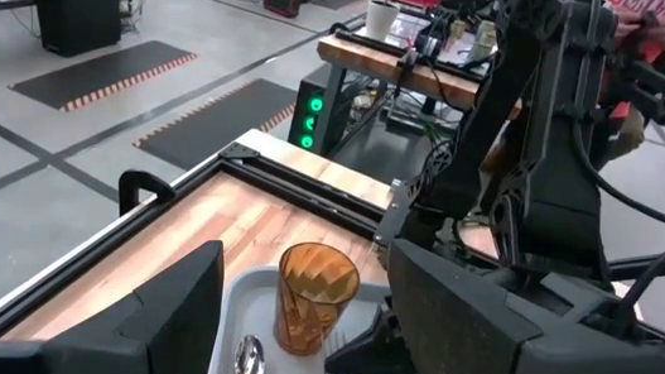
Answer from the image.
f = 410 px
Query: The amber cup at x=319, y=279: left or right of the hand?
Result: Looks like right.
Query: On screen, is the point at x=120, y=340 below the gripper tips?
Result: Yes.
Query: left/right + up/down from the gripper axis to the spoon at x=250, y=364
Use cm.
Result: It's 3.9 cm to the left and 29.6 cm down in the gripper's frame.
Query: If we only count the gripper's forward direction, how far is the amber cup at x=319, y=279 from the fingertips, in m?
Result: 0.318 m.
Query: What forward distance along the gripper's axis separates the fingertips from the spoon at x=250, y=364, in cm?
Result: 27.7 cm ahead.
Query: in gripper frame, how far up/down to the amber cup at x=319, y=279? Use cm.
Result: Move the gripper 20.9 cm down.
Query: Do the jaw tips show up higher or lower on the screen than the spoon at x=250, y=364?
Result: The jaw tips are higher in the photo.
